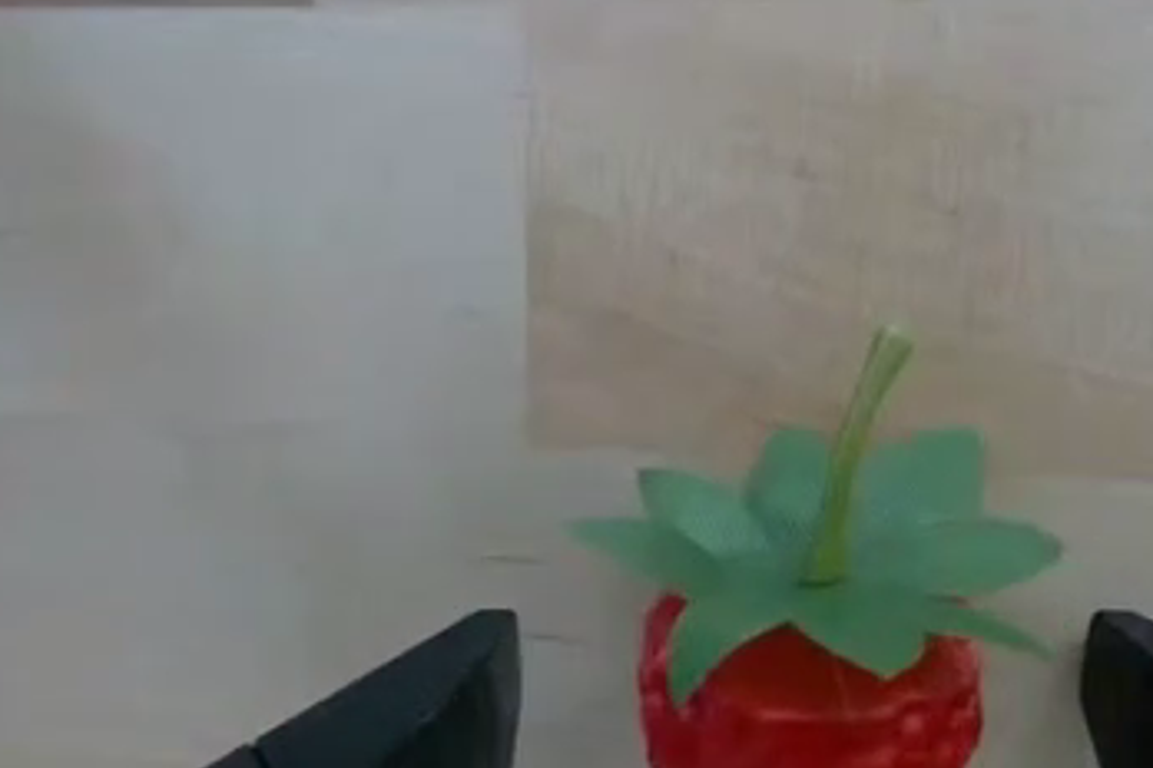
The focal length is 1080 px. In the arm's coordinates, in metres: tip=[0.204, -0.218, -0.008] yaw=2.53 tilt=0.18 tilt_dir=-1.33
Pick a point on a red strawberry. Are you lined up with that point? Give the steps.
Red strawberry: pixel (813, 726)
Going straight down, the gripper lands at: (826, 667)
Offset right in the picture ≈ 0.000 m
Offset up in the picture ≈ 0.005 m, ignoring height (the point only appears below the landing spot because of the viewpoint)
Picture right, in the arm's axes = (cos(yaw), sin(yaw)) = (cos(2.53), sin(2.53)) = (-0.819, 0.574)
Picture up, in the arm's axes = (-sin(yaw), cos(yaw)) = (-0.574, -0.819)
Move = offset right * picture right + offset up * picture up = 0.000 * (-0.819, 0.574) + 0.005 * (-0.574, -0.819) = (-0.003, -0.004) m
New position = tip + move = (0.204, -0.218) + (-0.003, -0.004) = (0.201, -0.222) m
Length of the move = sqrt((-0.003)^2 + (-0.004)^2) = 0.005 m
Lined up (within 0.02 m)? 0.005 < 0.02, so yes
